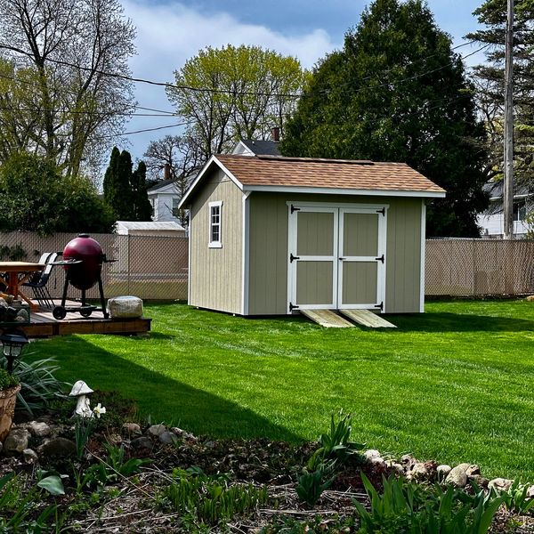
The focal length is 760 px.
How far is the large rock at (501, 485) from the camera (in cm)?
370.9
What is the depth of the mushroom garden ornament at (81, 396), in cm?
475.8
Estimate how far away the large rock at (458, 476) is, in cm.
374.6
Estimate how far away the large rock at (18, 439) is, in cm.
410.5
